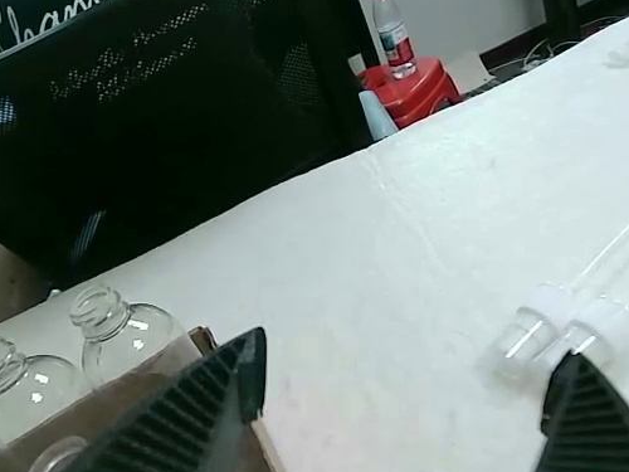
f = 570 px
The distance from the camera to the point at x=575, y=170 comes out to 14.3 inches.
The estimated depth of the point at x=578, y=98 from the camera is 16.7 inches.
Comparing how far the point at x=337, y=429 and the point at x=171, y=312 are from the camera, the nearer is the point at x=337, y=429.
Measured in 3D, the distance from the point at x=278, y=408 to the point at x=575, y=170 is 9.3 inches.
The distance from the camera to the point at x=391, y=305 comes out to 13.1 inches.
Weighing the point at x=268, y=149 against the point at x=278, y=408 for camera distance, the nearer is the point at x=278, y=408.
A string stretched from the point at x=268, y=149 to the point at x=337, y=429 would measure 18.1 inches.
The distance of the point at x=171, y=312 from the point at x=391, y=305 is about 7.0 inches.
